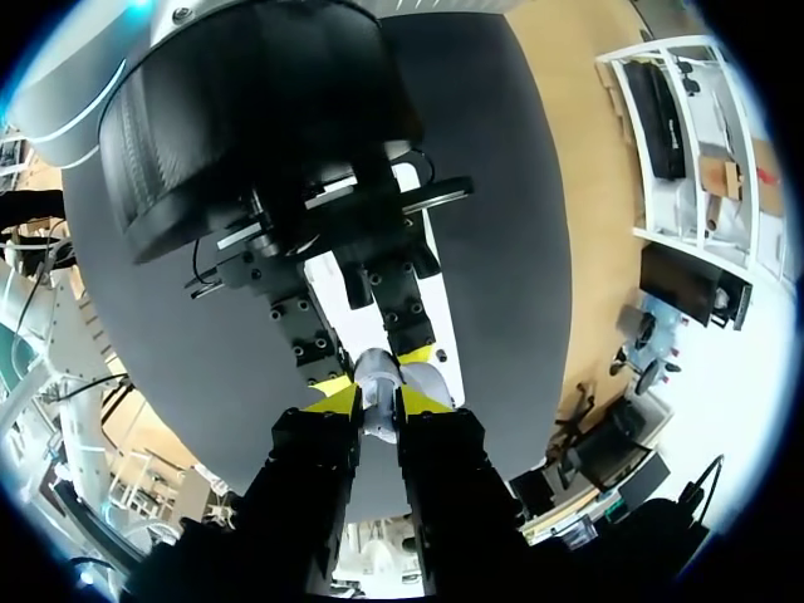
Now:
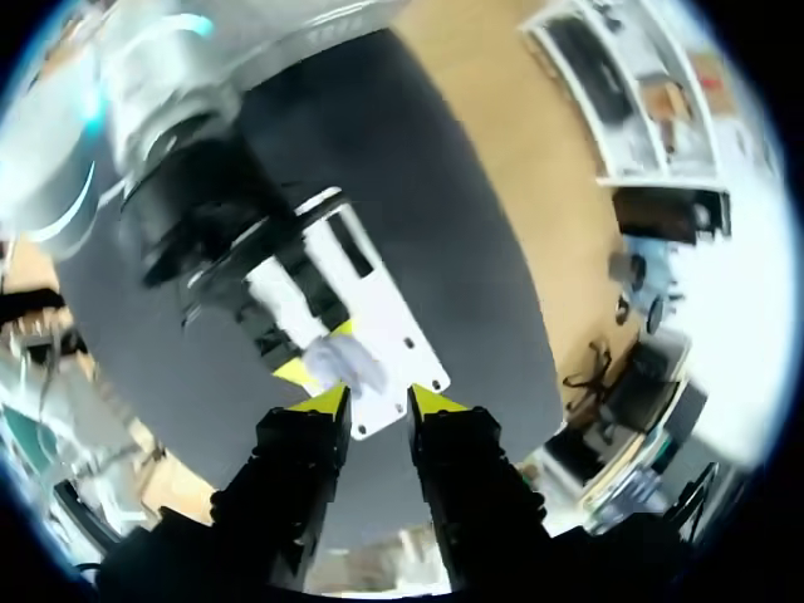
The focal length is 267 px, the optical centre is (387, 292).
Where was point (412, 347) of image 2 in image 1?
[444, 360]
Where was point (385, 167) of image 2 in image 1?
[468, 155]
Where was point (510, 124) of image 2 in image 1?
[567, 149]
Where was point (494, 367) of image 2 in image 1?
[506, 393]
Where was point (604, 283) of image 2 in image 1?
[610, 330]
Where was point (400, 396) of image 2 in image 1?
hidden
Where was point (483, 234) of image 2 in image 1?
[542, 257]
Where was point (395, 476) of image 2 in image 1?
[372, 475]
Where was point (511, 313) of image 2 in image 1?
[541, 344]
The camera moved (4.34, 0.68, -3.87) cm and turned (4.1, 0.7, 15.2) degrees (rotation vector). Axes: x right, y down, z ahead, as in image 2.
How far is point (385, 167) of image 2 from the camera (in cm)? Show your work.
Same point in image 1: (468, 155)
Lens distortion: too large to triangulate
Depth by eye: about 27.5 cm
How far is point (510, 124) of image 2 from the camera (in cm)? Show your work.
Same point in image 1: (567, 149)
Lens distortion: too large to triangulate
Depth by eye: about 105.5 cm
